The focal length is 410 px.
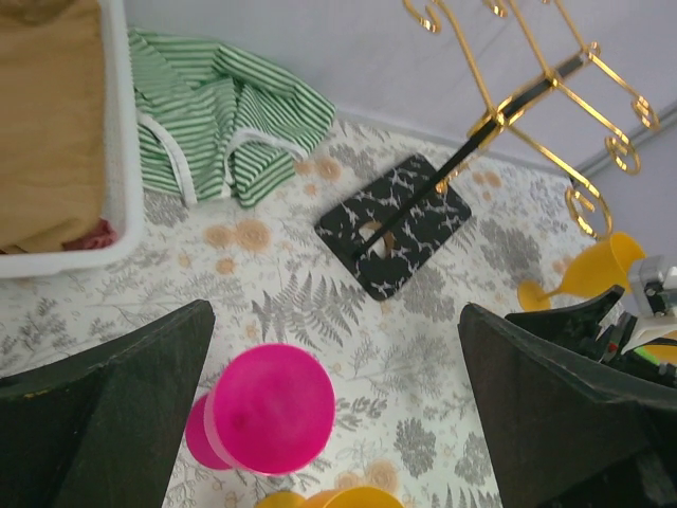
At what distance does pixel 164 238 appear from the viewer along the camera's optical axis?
45.3 centimetres

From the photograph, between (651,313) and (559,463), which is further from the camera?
(651,313)

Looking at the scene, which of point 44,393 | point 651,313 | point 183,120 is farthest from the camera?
point 183,120

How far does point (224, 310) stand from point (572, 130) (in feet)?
2.537

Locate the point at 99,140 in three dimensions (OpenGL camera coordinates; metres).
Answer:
(-0.241, 0.119, -0.406)

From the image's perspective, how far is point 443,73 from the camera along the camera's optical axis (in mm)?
651

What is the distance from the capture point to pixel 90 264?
12.25 inches

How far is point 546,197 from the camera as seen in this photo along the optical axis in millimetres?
841

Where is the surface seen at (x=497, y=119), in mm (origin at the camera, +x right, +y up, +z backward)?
(115, 104, -302)

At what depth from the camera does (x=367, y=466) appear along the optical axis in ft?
1.447

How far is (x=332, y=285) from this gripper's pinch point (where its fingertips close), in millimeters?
373

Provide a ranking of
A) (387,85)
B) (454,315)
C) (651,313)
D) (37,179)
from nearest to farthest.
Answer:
(651,313)
(37,179)
(454,315)
(387,85)

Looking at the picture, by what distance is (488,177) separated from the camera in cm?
78.0

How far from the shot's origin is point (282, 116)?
0.606m

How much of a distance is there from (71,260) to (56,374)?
268mm

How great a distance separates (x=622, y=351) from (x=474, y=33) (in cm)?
48.0

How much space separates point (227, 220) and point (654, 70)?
0.763 m

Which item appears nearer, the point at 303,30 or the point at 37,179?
the point at 37,179

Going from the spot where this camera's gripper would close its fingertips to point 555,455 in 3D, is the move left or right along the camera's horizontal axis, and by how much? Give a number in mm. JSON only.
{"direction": "right", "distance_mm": 48}

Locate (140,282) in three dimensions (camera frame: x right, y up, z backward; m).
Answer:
(-0.207, -0.023, -0.422)

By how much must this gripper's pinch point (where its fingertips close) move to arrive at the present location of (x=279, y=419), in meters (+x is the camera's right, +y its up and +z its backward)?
(-0.039, -0.094, -0.139)

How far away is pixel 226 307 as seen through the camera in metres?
0.450

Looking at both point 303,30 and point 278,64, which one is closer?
point 303,30

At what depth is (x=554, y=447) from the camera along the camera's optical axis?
8.4 cm

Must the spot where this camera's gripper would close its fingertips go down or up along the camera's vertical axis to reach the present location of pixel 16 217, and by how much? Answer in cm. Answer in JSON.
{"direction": "up", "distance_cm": 5.1}

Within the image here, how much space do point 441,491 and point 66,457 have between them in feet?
1.586

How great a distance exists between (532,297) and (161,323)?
0.675 m
